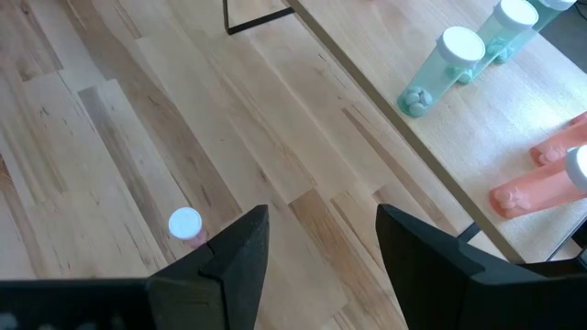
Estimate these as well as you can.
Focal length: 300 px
A curtain is lowered over the photo from its top edge. Which of the white cap at 459,42 or the pink bottle at 551,186 gets covered first?
=> the white cap
In the camera view, does sliding the pink bottle at 551,186 away from the white cap at 459,42 mean moving it left or right?
=> right
When the pink bottle at 551,186 and the white cap at 459,42 are slid together sideways, which edge of the white cap at 459,42 makes contact, right or left?
=> right
